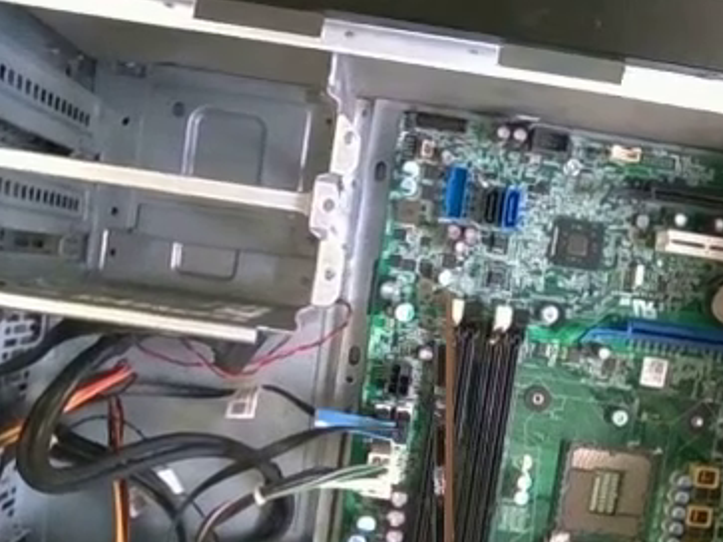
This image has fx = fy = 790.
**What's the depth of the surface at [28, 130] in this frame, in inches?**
11.5in

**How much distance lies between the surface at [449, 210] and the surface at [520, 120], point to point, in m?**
0.049m

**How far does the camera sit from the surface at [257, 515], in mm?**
366mm

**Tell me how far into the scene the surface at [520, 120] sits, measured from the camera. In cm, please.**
34.7cm

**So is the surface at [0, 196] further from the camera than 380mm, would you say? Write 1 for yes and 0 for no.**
0

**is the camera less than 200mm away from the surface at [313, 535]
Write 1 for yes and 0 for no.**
0

